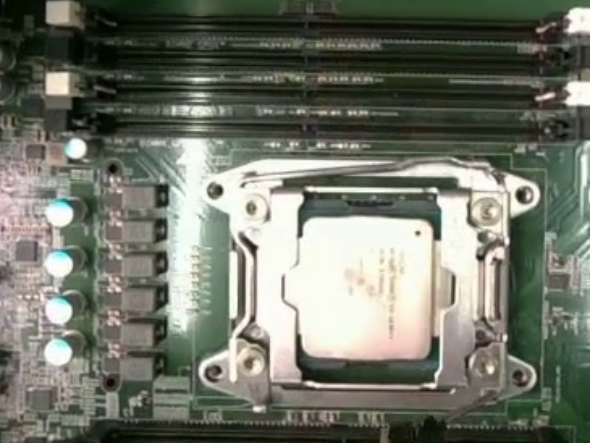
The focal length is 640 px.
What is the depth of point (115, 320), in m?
0.20
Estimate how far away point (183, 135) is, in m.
0.20
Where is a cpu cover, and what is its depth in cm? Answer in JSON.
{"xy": [472, 293], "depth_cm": 18.9}
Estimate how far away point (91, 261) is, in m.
0.20
